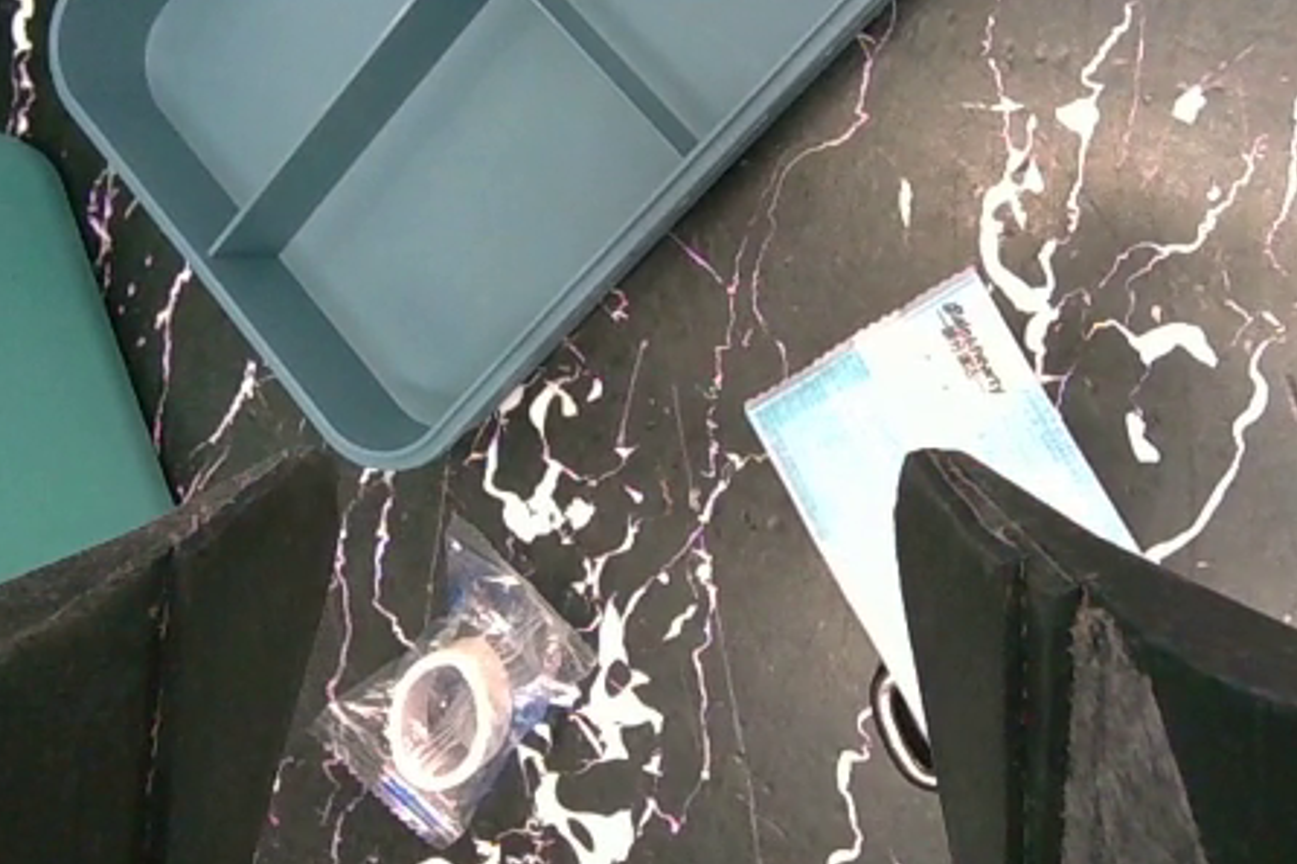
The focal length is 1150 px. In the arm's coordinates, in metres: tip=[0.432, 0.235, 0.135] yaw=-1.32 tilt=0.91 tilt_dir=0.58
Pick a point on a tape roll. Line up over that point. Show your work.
Tape roll: at (452, 699)
Spot straight below the gripper: (818, 401)
Offset right in the picture ≈ -0.091 m
Offset up in the picture ≈ -0.076 m
Picture right, in the arm's axes = (cos(yaw), sin(yaw)) = (cos(-1.32), sin(-1.32)) = (0.248, -0.969)
Picture up, in the arm's axes = (-sin(yaw), cos(yaw)) = (0.969, 0.248)
Move = offset right × picture right + offset up × picture up = -0.091 × (0.248, -0.969) + (-0.076) × (0.969, 0.248) = (-0.096, 0.069) m
New position = tip + move = (0.432, 0.235) + (-0.096, 0.069) = (0.336, 0.304) m
Length of the move = √((-0.096)² + 0.069²) = 0.118 m
Already lined up (within 0.02 m)? 0.118 ≥ 0.02, so no
